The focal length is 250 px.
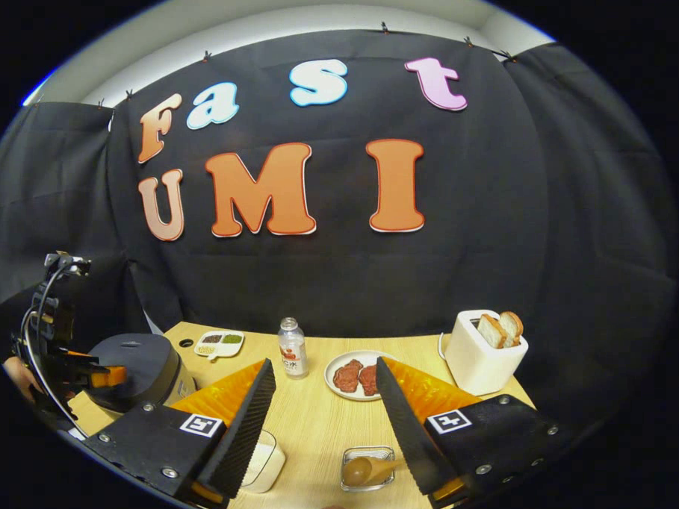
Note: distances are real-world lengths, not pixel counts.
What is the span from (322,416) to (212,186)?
804 mm

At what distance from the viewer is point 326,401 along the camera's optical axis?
452 millimetres

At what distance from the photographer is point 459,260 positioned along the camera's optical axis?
2.242 feet

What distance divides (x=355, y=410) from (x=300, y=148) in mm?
787

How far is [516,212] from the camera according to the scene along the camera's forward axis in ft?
2.051

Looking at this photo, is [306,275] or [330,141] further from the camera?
[306,275]

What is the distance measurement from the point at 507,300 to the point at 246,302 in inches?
36.92

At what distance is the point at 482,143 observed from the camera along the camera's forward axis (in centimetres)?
59.2

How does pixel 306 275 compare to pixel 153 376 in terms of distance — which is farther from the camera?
pixel 306 275

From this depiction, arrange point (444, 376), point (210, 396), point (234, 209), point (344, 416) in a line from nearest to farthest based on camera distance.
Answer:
point (210, 396), point (344, 416), point (444, 376), point (234, 209)

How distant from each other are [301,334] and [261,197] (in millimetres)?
465

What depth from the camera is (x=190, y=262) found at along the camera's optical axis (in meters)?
0.762

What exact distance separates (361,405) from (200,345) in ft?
1.783

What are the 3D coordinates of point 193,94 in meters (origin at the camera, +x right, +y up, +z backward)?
(-0.530, 0.693, -0.577)

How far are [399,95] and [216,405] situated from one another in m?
0.854

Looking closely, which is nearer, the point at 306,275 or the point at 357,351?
the point at 357,351

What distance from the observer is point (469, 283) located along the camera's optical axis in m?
0.696

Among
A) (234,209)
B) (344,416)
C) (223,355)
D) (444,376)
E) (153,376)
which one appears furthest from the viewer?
(234,209)

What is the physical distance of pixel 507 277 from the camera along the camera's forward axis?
675mm

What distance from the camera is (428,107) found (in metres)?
0.580

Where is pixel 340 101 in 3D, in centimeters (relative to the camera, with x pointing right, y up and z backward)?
(1.5, 52.8, -59.4)

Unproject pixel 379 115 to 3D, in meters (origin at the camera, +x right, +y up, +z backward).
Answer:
(0.129, 0.471, -0.600)

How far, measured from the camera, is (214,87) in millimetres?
570
